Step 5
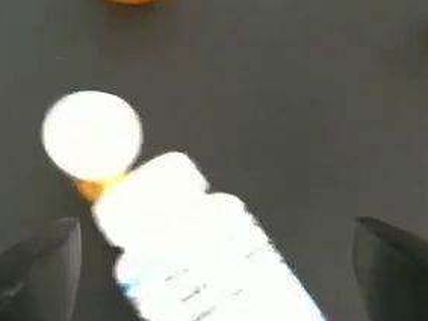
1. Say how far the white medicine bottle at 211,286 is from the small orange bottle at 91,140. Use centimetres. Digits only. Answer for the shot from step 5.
5.8
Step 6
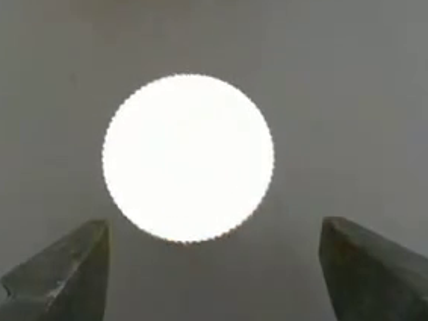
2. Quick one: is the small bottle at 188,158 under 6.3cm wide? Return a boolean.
True
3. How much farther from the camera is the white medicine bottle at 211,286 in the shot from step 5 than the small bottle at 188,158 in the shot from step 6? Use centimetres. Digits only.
7.1
